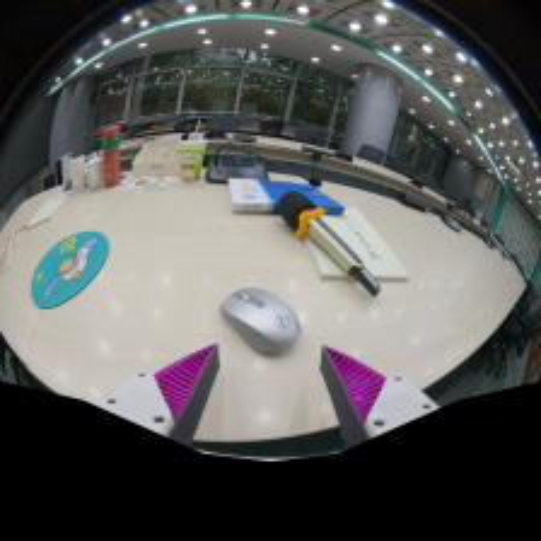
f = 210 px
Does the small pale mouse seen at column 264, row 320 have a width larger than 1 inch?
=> Yep
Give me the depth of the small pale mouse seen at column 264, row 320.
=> Looks like 21.9 centimeters.
